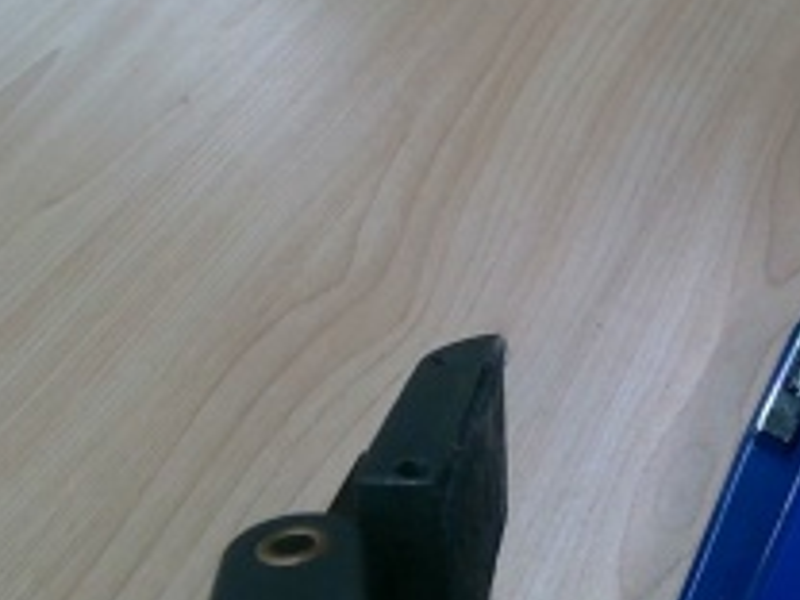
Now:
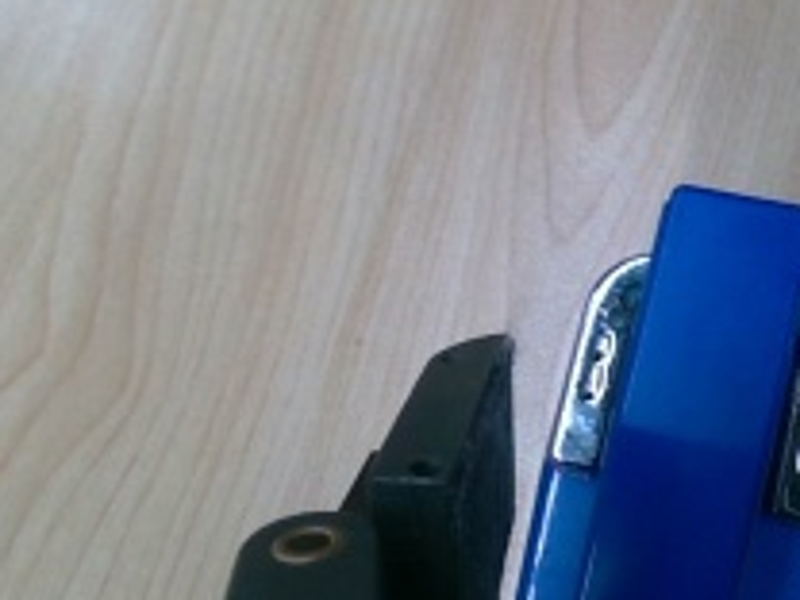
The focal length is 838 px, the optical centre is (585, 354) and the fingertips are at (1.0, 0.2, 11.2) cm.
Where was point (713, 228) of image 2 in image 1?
out of view
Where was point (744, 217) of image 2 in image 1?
out of view
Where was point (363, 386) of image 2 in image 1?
[598, 357]
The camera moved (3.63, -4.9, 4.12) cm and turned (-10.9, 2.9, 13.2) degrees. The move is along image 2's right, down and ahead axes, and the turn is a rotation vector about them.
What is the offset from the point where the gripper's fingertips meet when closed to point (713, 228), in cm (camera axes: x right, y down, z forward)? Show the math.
Match in image 1: out of view, so can't triangulate
Depth: about 12.8 cm
Right of the camera = (x - centre x) * depth / focal length = (713 - 585) * 12.8 / 838 = 2.0 cm
Down from the camera = (y - centre y) * depth / focal length = (228 - 354) * 12.8 / 838 = -1.9 cm
Offset = (right, down, depth) - fingertips = (2.0, -1.9, 12.8) - (1.0, 0.2, 11.2) = (1.0, -2.1, 1.6) cm
If I closed now, would that point be between the fingertips? no
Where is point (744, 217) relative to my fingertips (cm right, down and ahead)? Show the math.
Match in image 1: out of view, so can't triangulate
Depth: about 12.8 cm
Right of the camera = (x - centre x) * depth / focal length = (744 - 585) * 12.8 / 838 = 2.4 cm
Down from the camera = (y - centre y) * depth / focal length = (217 - 354) * 12.8 / 838 = -2.1 cm
Offset = (right, down, depth) - fingertips = (2.4, -2.1, 12.8) - (1.0, 0.2, 11.2) = (1.4, -2.3, 1.6) cm
If I closed now, would that point be between the fingertips? no
